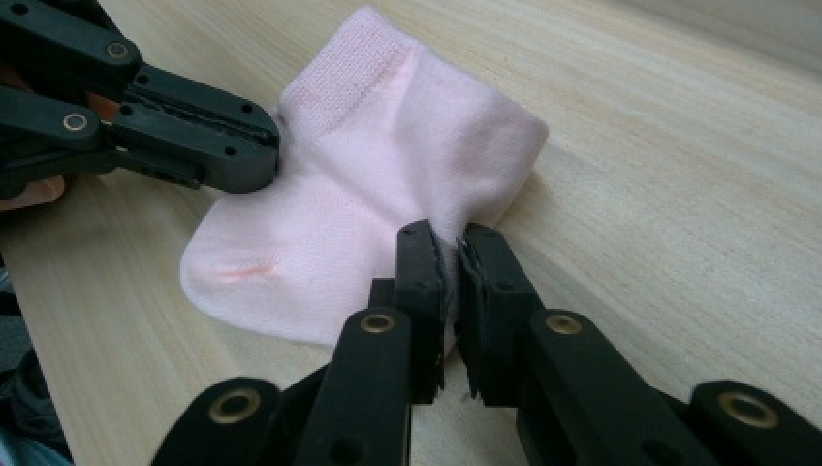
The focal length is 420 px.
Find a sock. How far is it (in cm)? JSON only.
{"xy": [379, 166], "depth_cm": 10.0}
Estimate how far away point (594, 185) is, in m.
0.113
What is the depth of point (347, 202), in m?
0.107
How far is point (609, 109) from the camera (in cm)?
11.9
